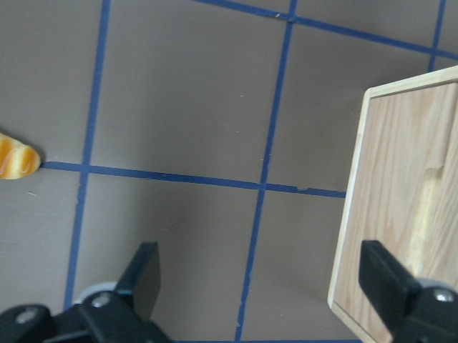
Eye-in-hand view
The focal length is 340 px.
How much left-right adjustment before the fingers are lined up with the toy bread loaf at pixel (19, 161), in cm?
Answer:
left by 26.4 cm
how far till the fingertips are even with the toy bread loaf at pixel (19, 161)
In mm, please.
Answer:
224 mm
